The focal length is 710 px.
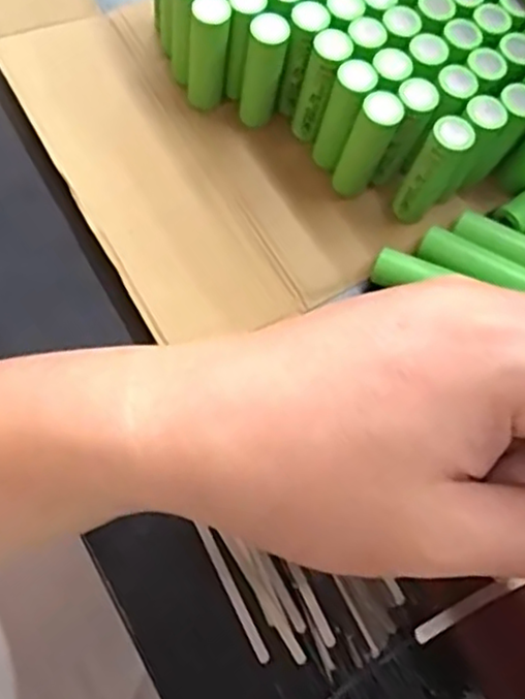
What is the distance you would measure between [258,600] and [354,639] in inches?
1.57

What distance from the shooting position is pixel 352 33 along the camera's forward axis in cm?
31.3

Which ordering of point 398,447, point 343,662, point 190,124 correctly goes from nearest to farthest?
point 398,447, point 343,662, point 190,124

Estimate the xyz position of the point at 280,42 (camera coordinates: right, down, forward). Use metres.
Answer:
(0.008, -0.138, 0.308)

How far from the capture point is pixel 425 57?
314 millimetres

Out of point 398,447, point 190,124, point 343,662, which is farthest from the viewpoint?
point 190,124

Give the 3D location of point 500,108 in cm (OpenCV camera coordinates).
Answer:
(10.5, -10.7, 30.9)

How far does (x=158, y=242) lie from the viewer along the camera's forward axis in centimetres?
33.3

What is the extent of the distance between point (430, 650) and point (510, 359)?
17.1cm

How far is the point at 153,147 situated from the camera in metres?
0.35

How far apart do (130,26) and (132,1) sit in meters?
0.02

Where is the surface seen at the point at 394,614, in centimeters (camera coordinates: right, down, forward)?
(5.2, 10.5, 29.8)

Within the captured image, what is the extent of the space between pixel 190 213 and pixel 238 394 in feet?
0.60

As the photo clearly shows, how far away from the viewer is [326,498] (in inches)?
6.90

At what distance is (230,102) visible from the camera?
1.210 ft

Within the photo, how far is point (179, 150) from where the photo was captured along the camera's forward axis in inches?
14.13

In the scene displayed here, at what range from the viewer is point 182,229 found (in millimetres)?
339

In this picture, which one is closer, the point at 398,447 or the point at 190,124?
the point at 398,447

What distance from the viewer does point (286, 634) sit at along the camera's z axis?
0.29m

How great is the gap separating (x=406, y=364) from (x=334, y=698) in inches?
6.75

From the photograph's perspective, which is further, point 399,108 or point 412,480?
point 399,108

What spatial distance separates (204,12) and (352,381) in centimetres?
21.3

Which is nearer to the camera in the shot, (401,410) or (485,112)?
(401,410)
